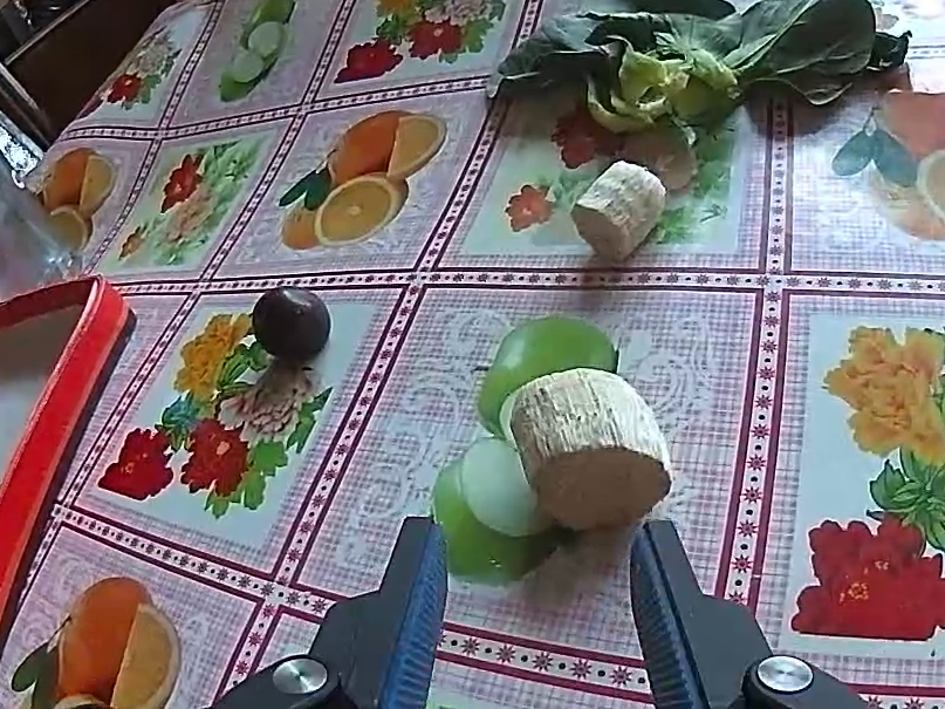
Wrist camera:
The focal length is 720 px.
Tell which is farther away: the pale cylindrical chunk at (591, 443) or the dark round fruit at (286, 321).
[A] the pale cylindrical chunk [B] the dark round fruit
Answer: B
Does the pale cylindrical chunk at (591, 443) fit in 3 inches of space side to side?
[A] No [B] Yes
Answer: B
